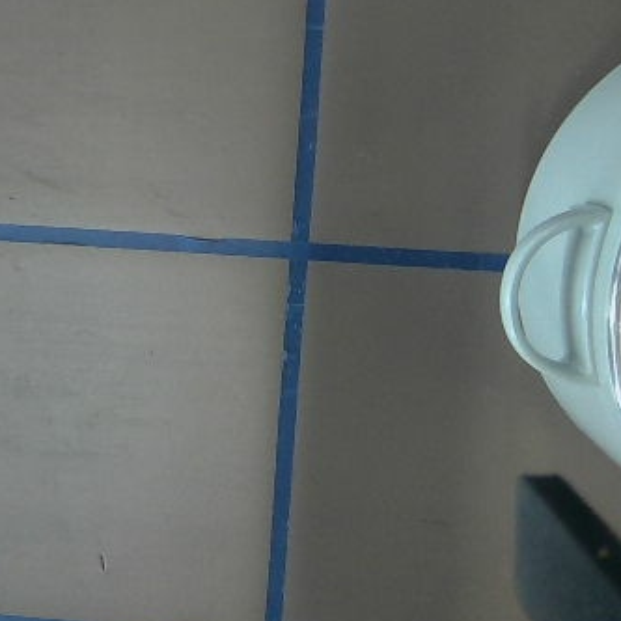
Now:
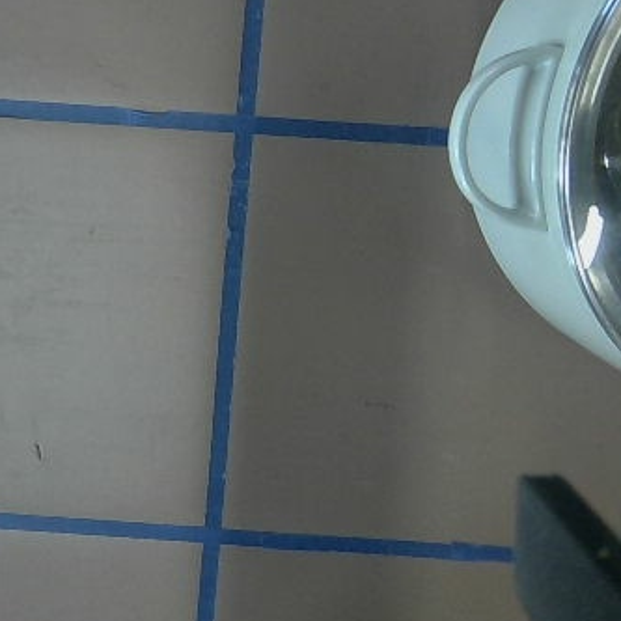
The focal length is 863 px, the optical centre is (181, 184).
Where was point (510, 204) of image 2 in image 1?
[562, 358]
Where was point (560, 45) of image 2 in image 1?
[609, 209]
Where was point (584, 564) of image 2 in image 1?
on the gripper
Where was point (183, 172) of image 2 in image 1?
[240, 296]
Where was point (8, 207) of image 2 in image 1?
[72, 329]
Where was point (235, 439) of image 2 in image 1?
[294, 554]
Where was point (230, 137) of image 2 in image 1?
[285, 262]
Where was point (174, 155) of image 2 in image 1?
[231, 280]
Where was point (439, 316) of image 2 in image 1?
[494, 436]
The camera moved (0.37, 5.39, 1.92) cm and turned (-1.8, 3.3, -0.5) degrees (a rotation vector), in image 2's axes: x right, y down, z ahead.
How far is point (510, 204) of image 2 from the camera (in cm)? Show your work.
Same point in image 1: (562, 358)
Lens distortion: small
Without the rotation = (562, 358) rotated by (1.8, -3.3, 0.5) degrees = (501, 329)
Disparity in y = 329 - 204 = 125 px
Pixels from centre = 329 - 184 = 145 px
Depth = (focal length * move down - pixels from centre * move ahead) / disparity = (863 * 5.39 - 145 * 1.92) / 125 = (4651.57 - 278.4) / 125 = 4373.17 / 125 = 35.0 cm
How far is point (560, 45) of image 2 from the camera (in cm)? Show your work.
Same point in image 1: (609, 209)
Lens distortion: small
Without the rotation = (609, 209) rotated by (1.8, -3.3, 0.5) degrees = (548, 185)
Disparity in y = 185 - 45 = 140 px
Pixels from centre = 185 - 184 = 1 px
Depth = (focal length * move down - pixels from centre * move ahead) / disparity = (863 * 5.39 - 1 * 1.92) / 140 = (4651.57 - 1.92) / 140 = 4649.65 / 140 = 33.2 cm
